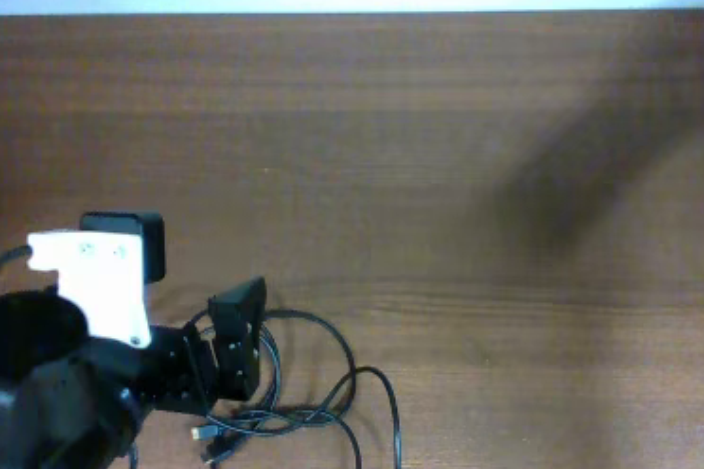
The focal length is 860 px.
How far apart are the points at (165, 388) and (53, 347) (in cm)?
13.2
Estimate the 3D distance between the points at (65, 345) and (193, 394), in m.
0.13
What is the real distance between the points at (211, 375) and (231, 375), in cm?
1.3
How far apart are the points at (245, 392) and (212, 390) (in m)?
0.02
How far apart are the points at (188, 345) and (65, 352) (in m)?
0.11
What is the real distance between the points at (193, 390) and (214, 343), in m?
0.03
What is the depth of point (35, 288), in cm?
43.2
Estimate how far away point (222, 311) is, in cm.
51.7
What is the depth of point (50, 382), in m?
0.40
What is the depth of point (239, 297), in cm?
53.1
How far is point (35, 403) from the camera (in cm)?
40.2
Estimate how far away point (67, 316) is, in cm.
41.8
